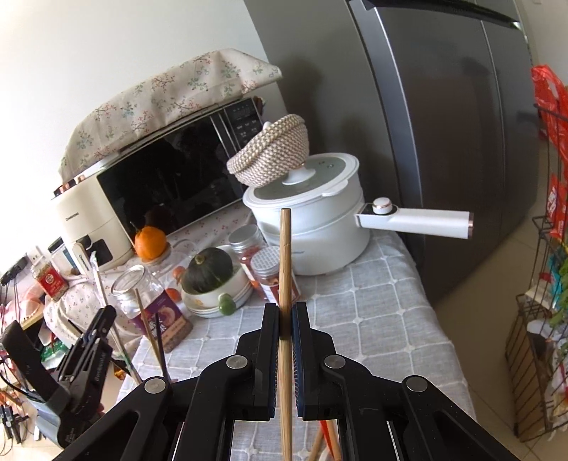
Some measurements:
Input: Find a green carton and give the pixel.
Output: I can't tell, because I don't see any green carton.
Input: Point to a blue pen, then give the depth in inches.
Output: No blue pen in view, so I can't say.
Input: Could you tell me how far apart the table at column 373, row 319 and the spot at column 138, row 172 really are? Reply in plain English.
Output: It's about 24.4 in.
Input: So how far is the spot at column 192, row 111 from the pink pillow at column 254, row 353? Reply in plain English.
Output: I can't spot any pink pillow.
